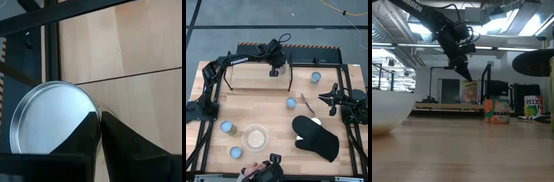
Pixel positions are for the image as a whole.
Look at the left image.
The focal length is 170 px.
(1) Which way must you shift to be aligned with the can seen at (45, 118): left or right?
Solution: Left!
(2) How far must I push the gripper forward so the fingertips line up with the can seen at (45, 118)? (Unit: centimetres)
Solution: Approximately 0.7 cm.
